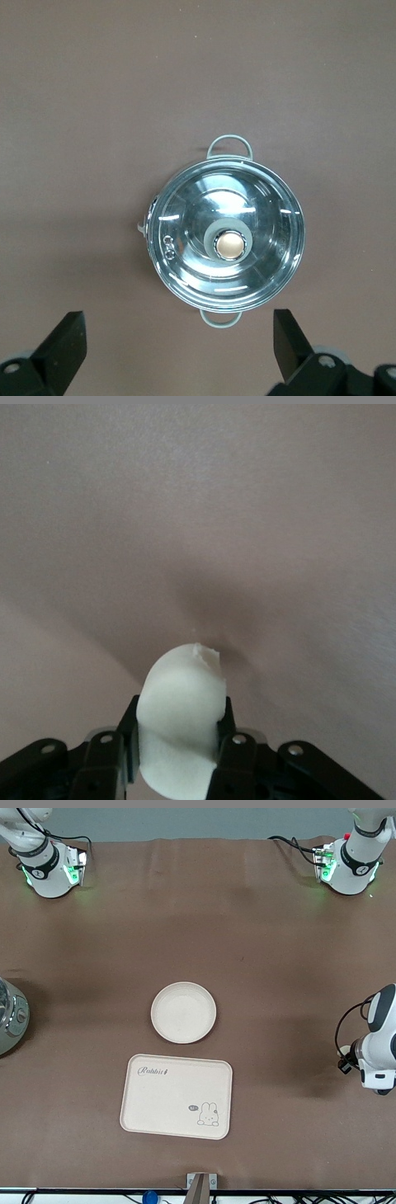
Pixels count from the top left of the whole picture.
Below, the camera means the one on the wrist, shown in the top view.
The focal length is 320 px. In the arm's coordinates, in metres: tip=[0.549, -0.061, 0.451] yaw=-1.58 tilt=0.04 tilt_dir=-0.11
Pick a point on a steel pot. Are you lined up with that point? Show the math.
Steel pot: at (225, 243)
Spot straight below the gripper: (191, 215)
Error right in the picture ≈ 0.048 m
Error up in the picture ≈ -0.023 m
Picture right, in the arm's axes = (cos(yaw), sin(yaw)) = (cos(-1.58), sin(-1.58)) = (-0.009, -1.000)
Picture up, in the arm's axes = (-sin(yaw), cos(yaw)) = (1.000, -0.009)
Move = error right × picture right + error up × picture up = 0.048 × (-0.009, -1.000) + (-0.023) × (1.000, -0.009) = (-0.023, -0.048) m
Target = tip + move = (0.549, -0.061) + (-0.023, -0.048) = (0.526, -0.109) m
Distance to move = √((-0.023)² + (-0.048)²) = 0.053 m
Lined up (within 0.02 m)? 0.053 ≥ 0.02, so no
